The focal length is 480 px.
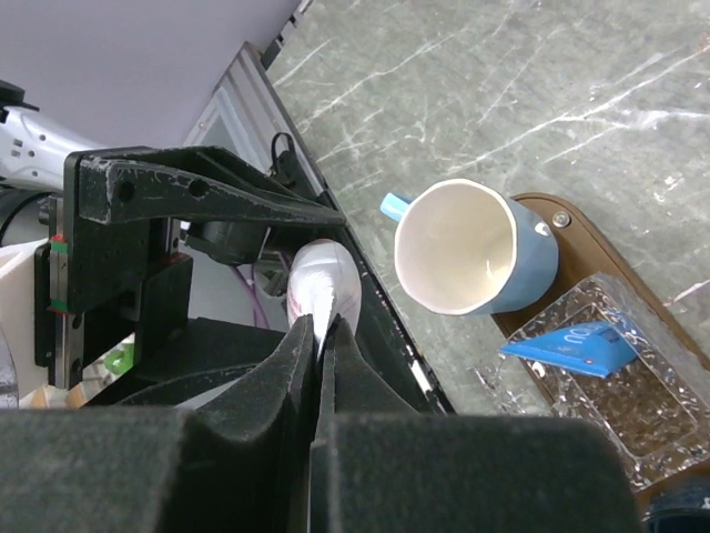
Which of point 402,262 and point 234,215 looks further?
point 402,262

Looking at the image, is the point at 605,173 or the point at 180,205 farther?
the point at 605,173

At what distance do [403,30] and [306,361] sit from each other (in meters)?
0.483

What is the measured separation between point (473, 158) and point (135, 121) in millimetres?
511

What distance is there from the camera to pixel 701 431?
0.237 metres

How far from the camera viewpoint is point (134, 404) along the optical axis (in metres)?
0.200

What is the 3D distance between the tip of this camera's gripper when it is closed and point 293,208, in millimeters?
88

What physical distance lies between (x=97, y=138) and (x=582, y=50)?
629mm

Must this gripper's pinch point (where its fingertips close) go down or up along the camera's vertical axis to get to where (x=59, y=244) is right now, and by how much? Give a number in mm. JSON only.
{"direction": "up", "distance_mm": 26}

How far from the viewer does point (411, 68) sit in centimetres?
49.1

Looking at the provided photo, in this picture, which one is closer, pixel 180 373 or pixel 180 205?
pixel 180 205

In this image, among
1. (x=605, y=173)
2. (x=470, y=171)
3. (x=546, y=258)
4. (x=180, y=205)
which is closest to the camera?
(x=180, y=205)

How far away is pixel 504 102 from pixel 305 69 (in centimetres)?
27.4

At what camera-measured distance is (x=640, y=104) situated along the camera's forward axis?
35.7 centimetres

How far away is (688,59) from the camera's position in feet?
1.114

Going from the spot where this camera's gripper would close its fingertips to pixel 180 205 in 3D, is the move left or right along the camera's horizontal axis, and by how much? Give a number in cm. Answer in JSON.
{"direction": "left", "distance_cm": 6.0}

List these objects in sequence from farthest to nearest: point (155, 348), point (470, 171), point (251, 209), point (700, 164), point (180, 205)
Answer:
point (470, 171)
point (700, 164)
point (155, 348)
point (251, 209)
point (180, 205)

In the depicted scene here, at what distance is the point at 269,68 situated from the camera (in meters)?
0.661

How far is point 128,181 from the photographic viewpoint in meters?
0.168

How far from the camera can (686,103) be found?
33.9 cm

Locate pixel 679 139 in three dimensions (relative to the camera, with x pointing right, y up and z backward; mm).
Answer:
(227, 89, -340)

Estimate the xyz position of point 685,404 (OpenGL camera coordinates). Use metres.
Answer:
(0.164, -0.069, -0.243)

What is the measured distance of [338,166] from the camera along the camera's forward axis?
1.788 ft

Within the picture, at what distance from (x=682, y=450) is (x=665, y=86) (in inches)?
9.93

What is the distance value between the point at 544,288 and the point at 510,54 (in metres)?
0.223

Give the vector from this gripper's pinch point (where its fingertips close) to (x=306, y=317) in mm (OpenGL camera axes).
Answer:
(-4, 4, 11)

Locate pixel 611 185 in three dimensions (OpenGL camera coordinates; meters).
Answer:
(0.193, 0.061, -0.366)
